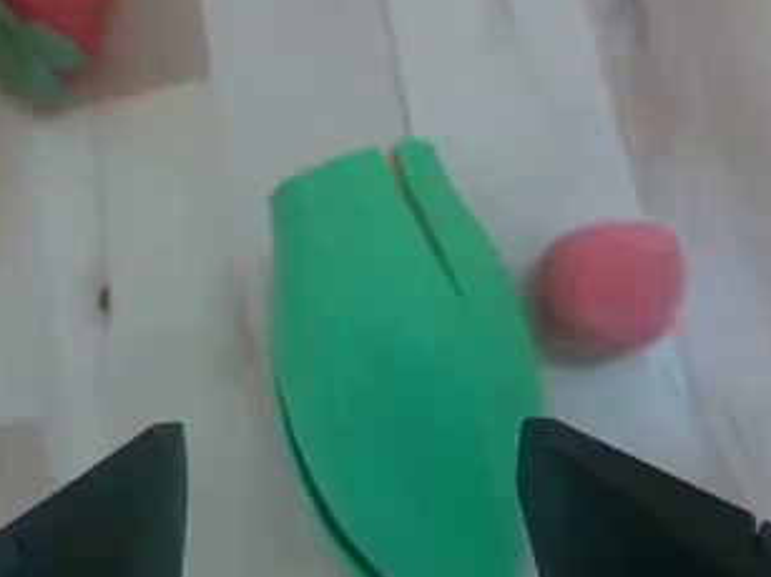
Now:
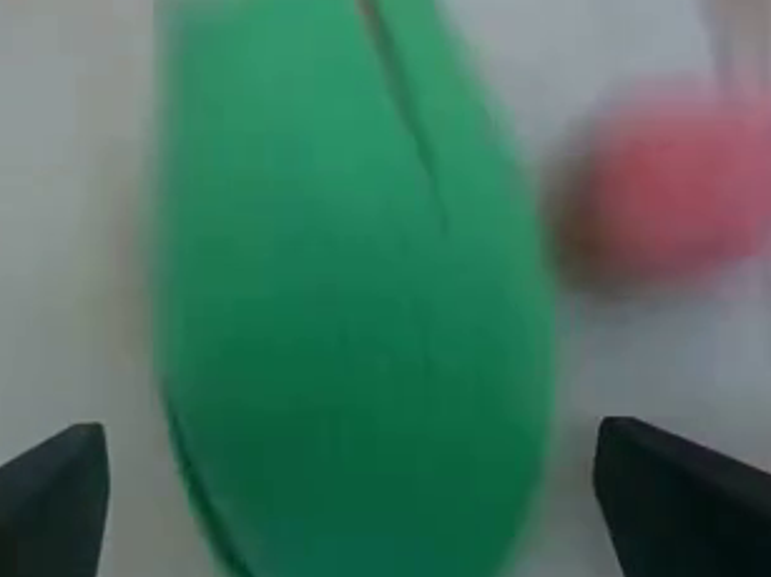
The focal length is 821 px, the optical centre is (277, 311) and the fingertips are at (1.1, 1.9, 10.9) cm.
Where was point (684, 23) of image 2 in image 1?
[618, 176]
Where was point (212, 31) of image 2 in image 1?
[304, 209]
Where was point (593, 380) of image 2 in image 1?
[558, 408]
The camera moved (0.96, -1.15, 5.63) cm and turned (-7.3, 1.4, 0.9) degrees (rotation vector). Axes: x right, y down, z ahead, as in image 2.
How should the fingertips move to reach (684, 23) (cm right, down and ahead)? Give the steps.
Same point in image 1: (618, 176)
Lens distortion: small
Corrected for the turn = (618, 176) rotated by (7.3, -1.4, -0.9) degrees = (601, 62)
Parallax in x = 601 − 684 = -83 px
Pixels from centre = 601 − 277 = 324 px
Depth = (focal length × move right − pixels from centre × move ahead) / parallax = (821 × 0.96 − 324 × 5.63) / (-83) = (788.16 − 1824.12) / (-83) = -1035.96 / (-83) = 12.5 cm
Right of the camera = (x − centre x) × depth / focal length = (684 − 277) × 12.5 / 821 = 6.2 cm
Down from the camera = (y − centre y) × depth / focal length = (23 − 311) × 12.5 / 821 = -4.4 cm
Offset = (right, down, depth) − fingertips = (6.2, -4.4, 12.5) − (1.1, 1.9, 10.9) = (5.1, -6.3, 1.6) cm
Between the fingers? no
